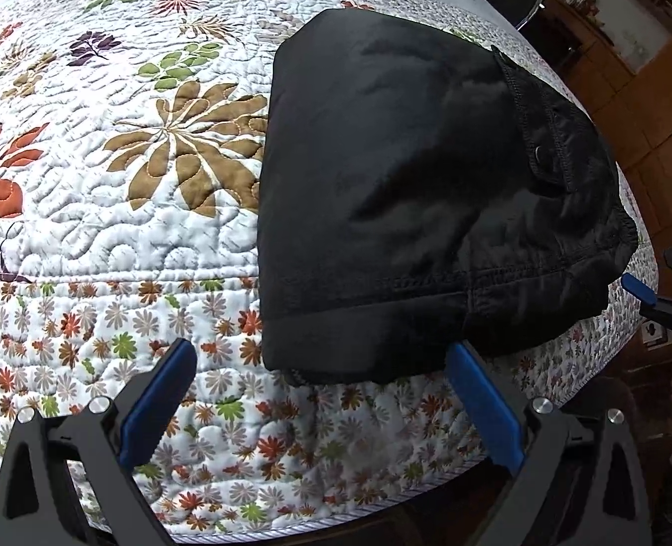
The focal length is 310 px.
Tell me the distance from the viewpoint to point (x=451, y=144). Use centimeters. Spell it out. fourteen centimetres
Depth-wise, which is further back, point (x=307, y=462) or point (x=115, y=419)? point (x=307, y=462)
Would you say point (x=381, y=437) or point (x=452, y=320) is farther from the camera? point (x=381, y=437)
